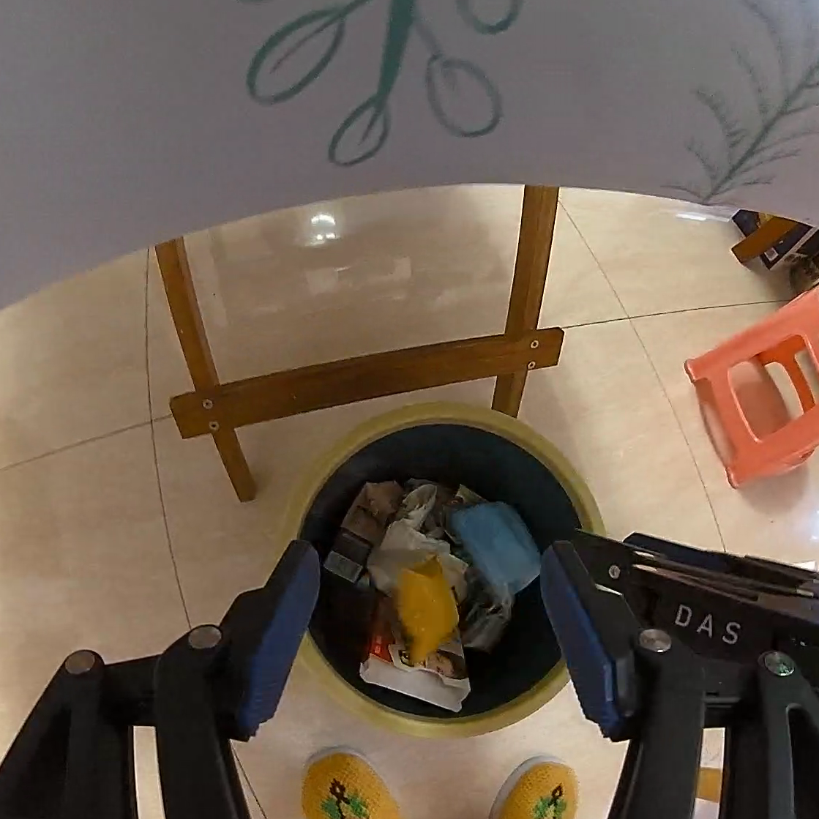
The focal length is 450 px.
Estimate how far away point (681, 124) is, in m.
0.065
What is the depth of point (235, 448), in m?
0.449
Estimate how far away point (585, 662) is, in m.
0.080
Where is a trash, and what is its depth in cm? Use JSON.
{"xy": [362, 528], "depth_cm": 40.8}
